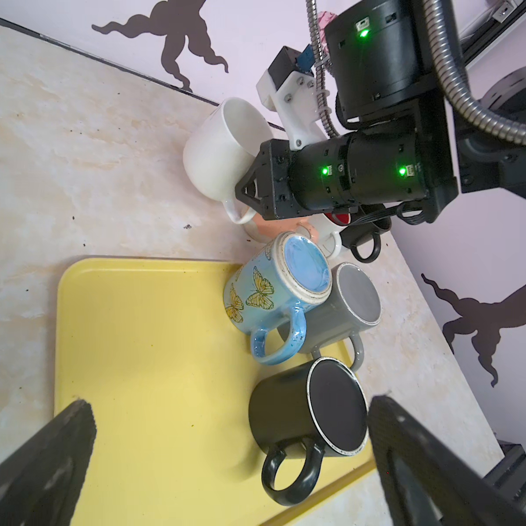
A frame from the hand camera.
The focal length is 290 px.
<question>To push the black mug at <308, 406> away from the white glazed ceramic mug at <223, 147>, should I put my hand on the right or left side of the black mug at <308, 406>, as seen from the camera?</question>
<answer>left</answer>
<question>A hand sweeping in sideways from the left side of the frame would come level with which one first, the white glazed ceramic mug at <223, 147> or the black mug at <308, 406>?</question>
<answer>the white glazed ceramic mug</answer>
<question>Would shoving the yellow tray at <153, 357> rightward bring it closer to the middle of the picture?</question>
<answer>yes</answer>
<question>After rotating the image 180 degrees, would the white glazed ceramic mug at <223, 147> be shown lower than the black mug at <308, 406>?</question>
<answer>yes</answer>
